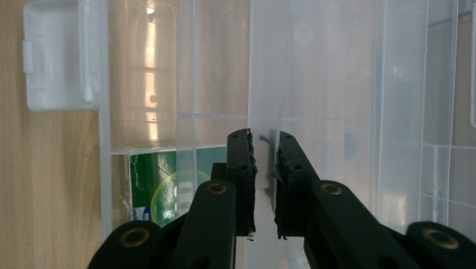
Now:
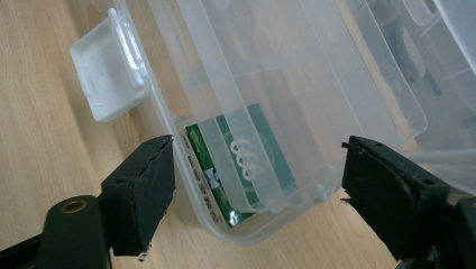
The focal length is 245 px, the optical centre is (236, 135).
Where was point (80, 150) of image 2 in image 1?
[12, 116]
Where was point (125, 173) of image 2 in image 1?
on the gripper
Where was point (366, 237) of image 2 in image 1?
out of view
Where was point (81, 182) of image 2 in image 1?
[0, 152]
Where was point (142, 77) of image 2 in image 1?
[92, 93]
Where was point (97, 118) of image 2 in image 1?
[32, 105]
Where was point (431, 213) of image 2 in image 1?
on the gripper
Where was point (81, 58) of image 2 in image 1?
[37, 21]
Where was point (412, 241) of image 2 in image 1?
on the gripper
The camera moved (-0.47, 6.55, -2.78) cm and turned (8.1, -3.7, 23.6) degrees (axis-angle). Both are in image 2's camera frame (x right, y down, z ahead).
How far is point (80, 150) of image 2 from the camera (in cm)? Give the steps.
In image 1: (12, 116)
Lens distortion: small
With the camera's turn undone = (12, 116) rotated by (-8.1, 3.7, -23.6) degrees = (52, 235)
Parallax in y = 235 - 150 = 85 px
Pixels from centre = 235 - 135 = 100 px
Depth = (focal length · move down - pixels from centre · move ahead) / parallax = (245 · 6.55 - 100 · (-2.78)) / 85 = (1604.75 - (-278)) / 85 = 1882.75 / 85 = 22.1 cm
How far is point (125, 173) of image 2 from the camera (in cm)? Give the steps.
In image 1: it moves with the camera, so can't triangulate
Depth ≈ 7.1 cm
